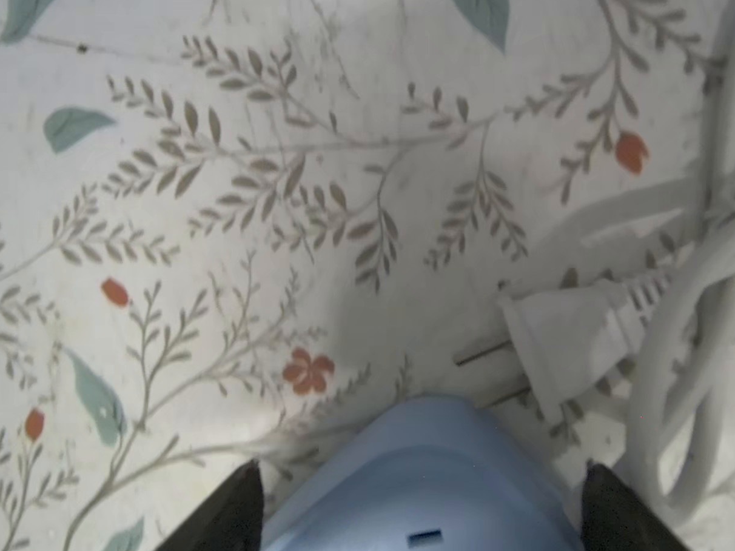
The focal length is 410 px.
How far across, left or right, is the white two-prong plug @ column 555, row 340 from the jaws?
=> right by 39mm
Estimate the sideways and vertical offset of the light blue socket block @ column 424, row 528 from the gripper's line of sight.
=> right by 1mm and down by 4mm
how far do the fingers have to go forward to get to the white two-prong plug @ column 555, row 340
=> approximately 30mm
